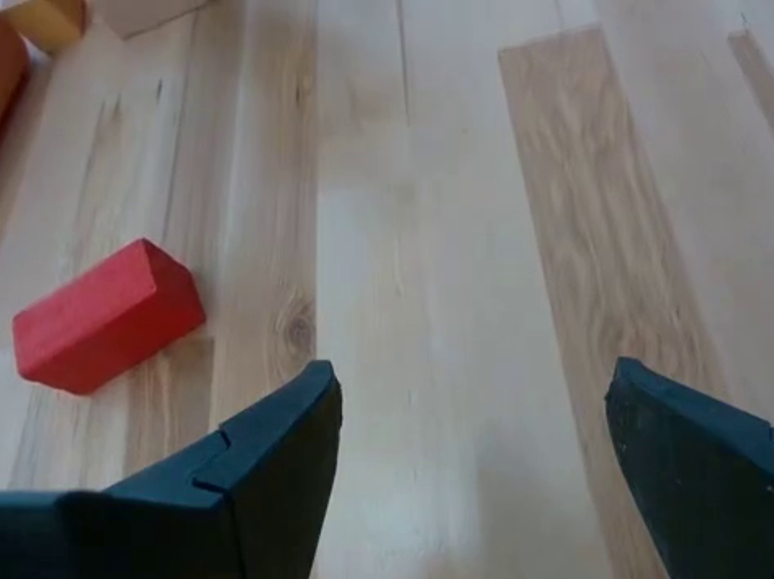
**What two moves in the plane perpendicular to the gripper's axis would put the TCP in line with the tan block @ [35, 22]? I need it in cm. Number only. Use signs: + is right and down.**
(-24.8, -10.4)

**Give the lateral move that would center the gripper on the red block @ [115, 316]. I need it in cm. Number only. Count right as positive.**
-12.5

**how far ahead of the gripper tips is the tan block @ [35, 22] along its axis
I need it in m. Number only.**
0.259

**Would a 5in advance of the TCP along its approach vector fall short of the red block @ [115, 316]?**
No.

